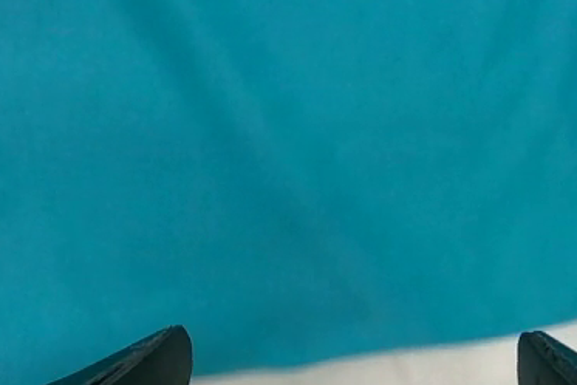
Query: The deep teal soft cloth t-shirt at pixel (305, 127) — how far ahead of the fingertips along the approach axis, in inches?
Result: Around 5.8 in
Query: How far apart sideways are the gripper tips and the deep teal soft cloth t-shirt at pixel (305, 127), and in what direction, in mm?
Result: 30 mm to the left
